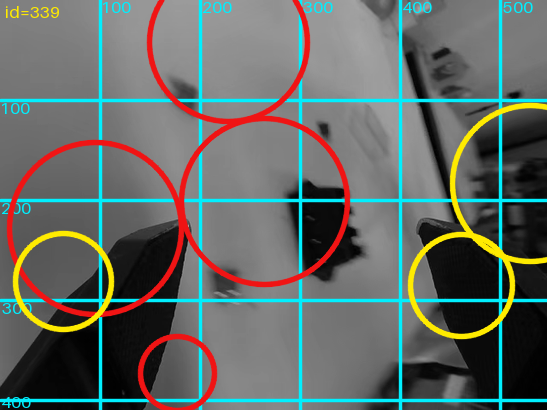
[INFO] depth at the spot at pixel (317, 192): 25.8 cm
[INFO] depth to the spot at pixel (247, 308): 20.9 cm
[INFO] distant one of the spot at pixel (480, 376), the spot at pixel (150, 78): the spot at pixel (150, 78)
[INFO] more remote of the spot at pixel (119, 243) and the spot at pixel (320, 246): the spot at pixel (320, 246)
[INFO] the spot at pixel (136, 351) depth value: 6.6 cm
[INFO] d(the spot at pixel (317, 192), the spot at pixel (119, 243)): 19.6 cm
